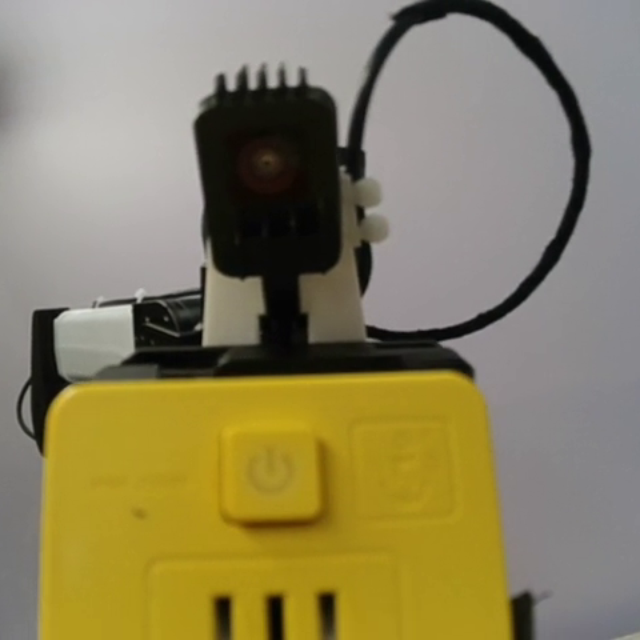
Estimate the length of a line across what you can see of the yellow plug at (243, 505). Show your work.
Physical size: about 5.8 cm
Opposite edges: (44, 505), (496, 505)
Size in pixels = 496 - 44 = 452 px
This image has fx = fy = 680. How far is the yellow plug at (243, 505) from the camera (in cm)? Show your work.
Distance from the camera = focal length * physical size / size in pixels = 680 * 5.8 / 452 = 8.7 cm
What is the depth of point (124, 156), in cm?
77.9
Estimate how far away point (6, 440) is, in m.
0.757
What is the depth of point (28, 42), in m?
0.781
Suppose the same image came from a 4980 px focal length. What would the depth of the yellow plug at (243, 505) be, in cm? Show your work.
Distance from the camera = focal length * physical size / size in pixels = 4980 * 5.8 / 452 = 63.9 cm
